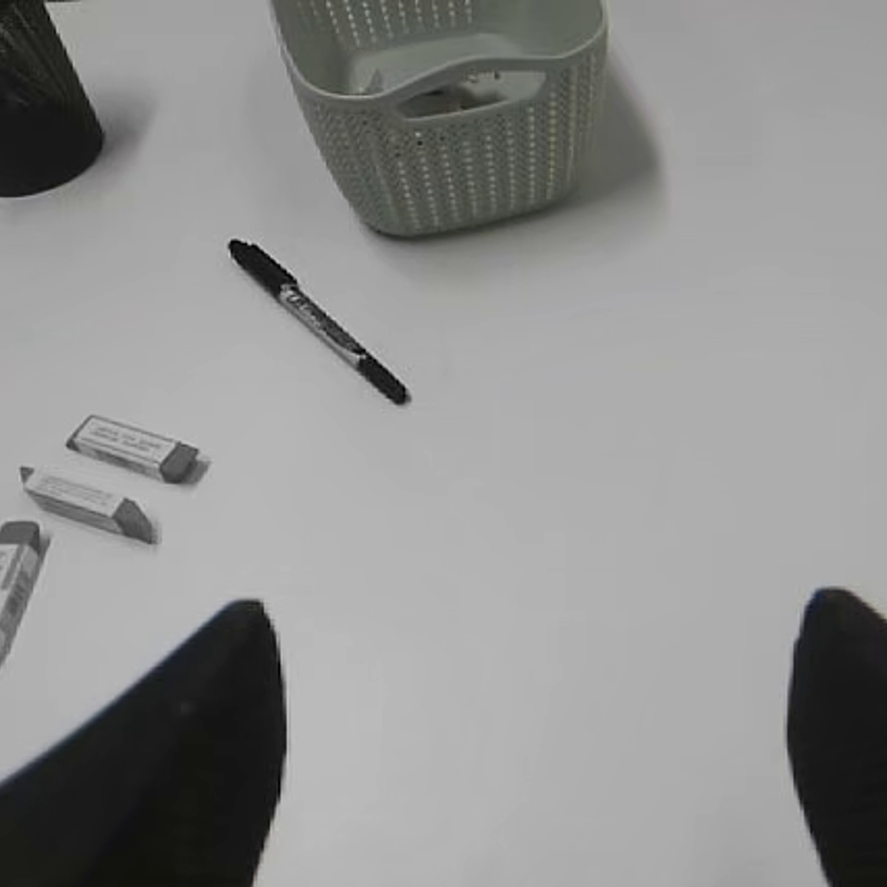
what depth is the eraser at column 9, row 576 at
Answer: 396 mm from the camera.
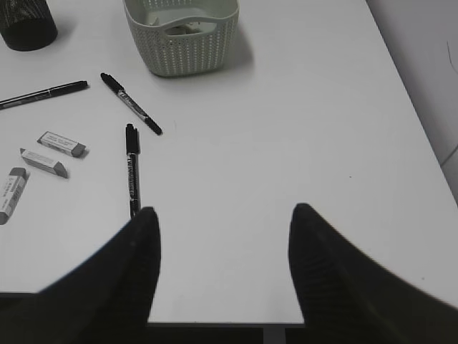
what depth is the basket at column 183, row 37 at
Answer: 451 mm from the camera.
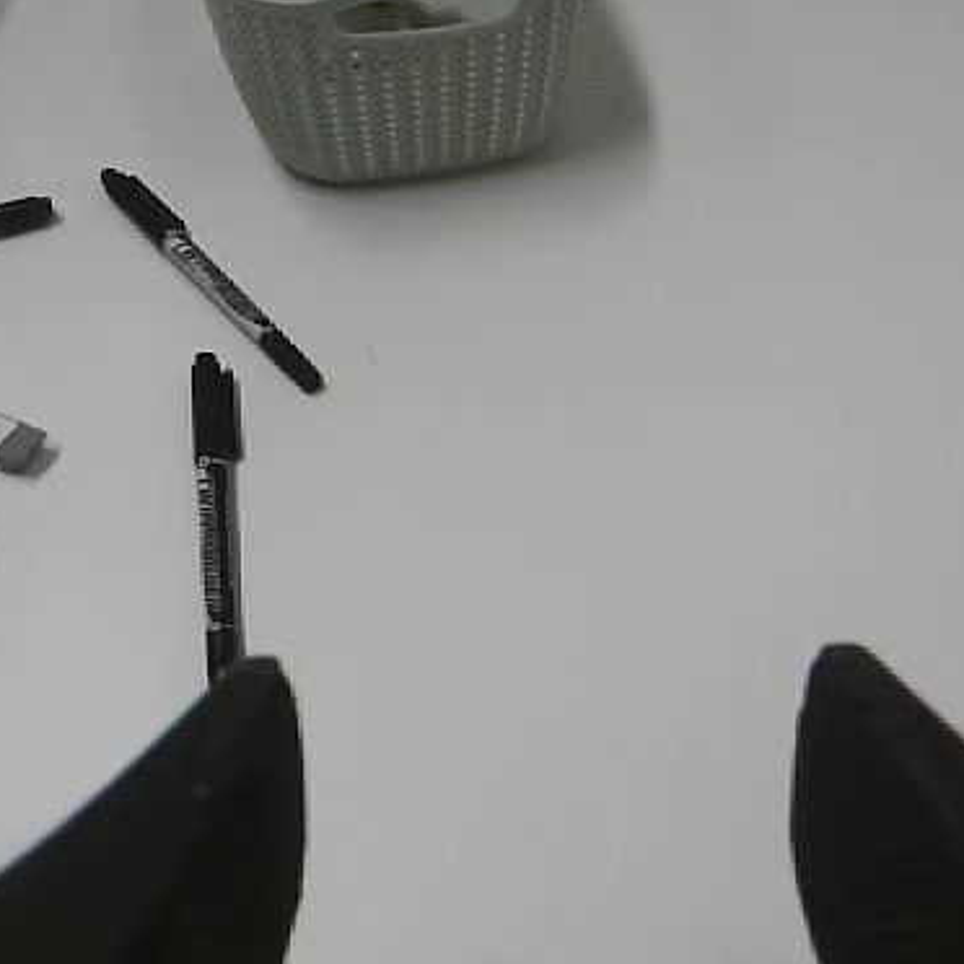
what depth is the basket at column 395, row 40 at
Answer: 450 mm from the camera.
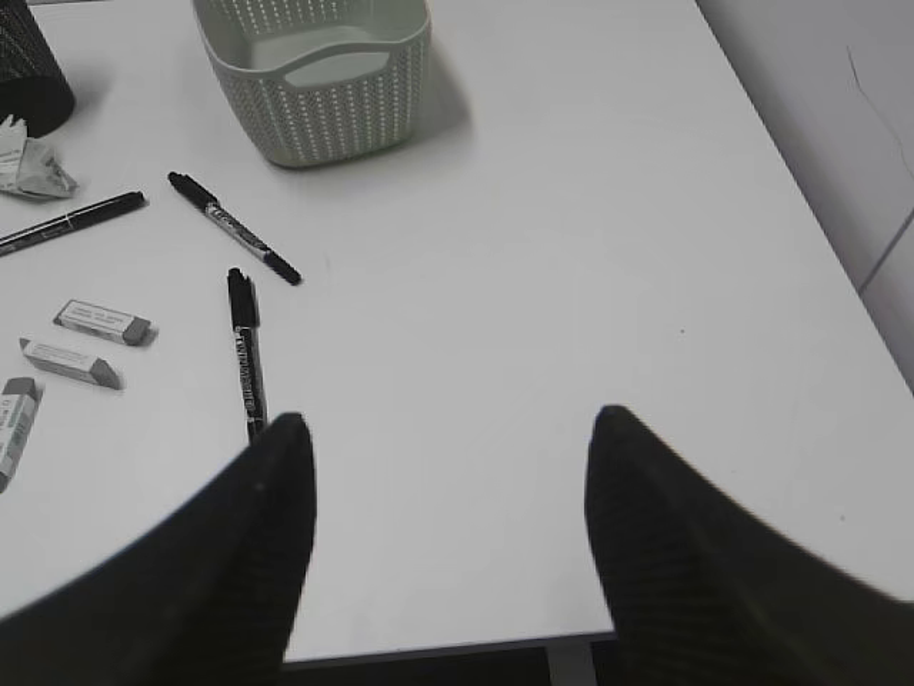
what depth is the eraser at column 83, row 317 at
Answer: 422 mm from the camera.
